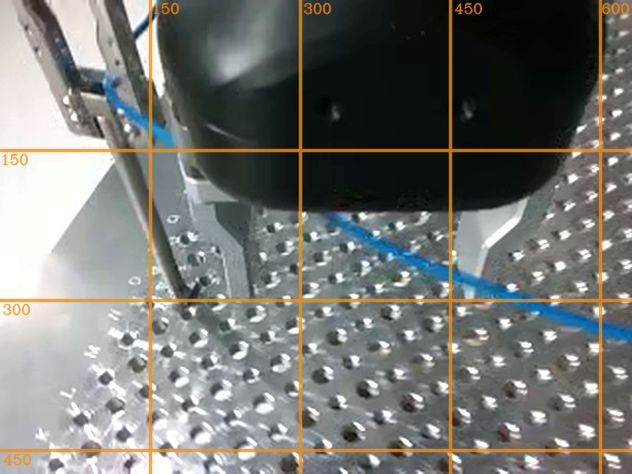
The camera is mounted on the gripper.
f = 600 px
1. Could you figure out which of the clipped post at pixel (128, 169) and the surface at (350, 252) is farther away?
the surface at (350, 252)
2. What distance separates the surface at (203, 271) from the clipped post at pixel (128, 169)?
9.2 cm
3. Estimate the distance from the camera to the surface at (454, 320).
27.9 cm
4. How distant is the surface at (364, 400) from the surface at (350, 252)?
7.7 cm
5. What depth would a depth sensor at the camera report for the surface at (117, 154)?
21.0 cm
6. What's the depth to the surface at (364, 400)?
25.7 cm
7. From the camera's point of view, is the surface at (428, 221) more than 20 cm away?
yes
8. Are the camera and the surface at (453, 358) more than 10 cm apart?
yes
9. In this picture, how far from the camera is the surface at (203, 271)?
29.7 cm
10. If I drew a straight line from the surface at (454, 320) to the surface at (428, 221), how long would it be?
5.8 cm
